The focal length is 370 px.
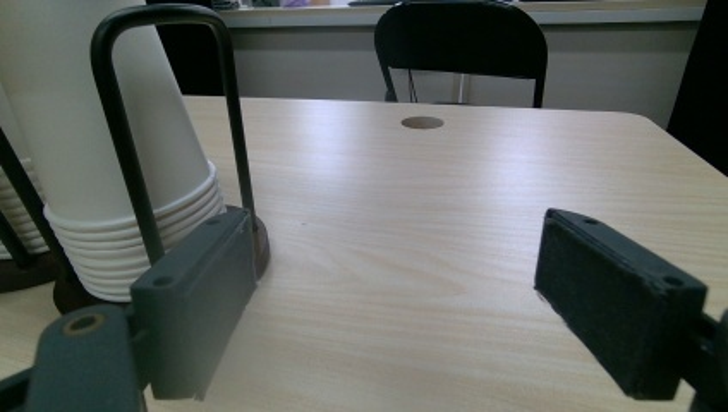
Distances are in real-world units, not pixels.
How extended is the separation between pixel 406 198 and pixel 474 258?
0.080m

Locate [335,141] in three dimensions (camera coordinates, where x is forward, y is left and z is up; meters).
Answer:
(0.387, 0.029, 0.066)

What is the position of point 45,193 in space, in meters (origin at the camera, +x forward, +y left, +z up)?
(0.160, 0.137, 0.005)

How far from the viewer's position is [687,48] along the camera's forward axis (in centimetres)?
122.6

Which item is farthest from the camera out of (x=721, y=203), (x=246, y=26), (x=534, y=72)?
(x=246, y=26)

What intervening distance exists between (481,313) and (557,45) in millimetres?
1447

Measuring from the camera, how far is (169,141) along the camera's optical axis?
0.160 metres

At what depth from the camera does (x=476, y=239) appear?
23.0cm

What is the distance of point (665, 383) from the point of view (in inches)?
2.64

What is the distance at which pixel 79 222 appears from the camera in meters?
0.155

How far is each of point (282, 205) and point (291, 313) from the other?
0.111 meters

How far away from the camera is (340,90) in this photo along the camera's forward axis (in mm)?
1639

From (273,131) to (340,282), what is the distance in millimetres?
270

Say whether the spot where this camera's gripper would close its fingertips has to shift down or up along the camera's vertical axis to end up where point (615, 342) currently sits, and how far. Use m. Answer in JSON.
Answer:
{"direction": "down", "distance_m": 0.020}

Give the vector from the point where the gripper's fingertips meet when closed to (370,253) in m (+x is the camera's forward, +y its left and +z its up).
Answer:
(0.110, 0.005, -0.022)

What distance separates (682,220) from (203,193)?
0.292 meters

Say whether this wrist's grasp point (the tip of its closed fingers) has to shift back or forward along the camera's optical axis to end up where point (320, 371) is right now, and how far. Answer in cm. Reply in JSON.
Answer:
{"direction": "forward", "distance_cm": 4.1}

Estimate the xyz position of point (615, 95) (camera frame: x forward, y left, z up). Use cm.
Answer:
(134.6, -91.7, 40.1)

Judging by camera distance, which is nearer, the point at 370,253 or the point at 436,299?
the point at 436,299

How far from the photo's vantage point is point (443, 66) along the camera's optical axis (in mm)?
972

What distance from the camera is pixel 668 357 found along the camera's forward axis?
6.5 centimetres

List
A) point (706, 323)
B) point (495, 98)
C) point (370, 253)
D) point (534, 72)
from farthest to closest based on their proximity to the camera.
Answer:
point (495, 98) > point (534, 72) > point (370, 253) > point (706, 323)

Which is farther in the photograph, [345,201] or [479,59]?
[479,59]

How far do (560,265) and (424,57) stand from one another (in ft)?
3.229

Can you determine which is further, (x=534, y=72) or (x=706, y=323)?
(x=534, y=72)

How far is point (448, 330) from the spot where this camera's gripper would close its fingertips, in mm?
82

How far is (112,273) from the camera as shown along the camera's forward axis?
165 mm
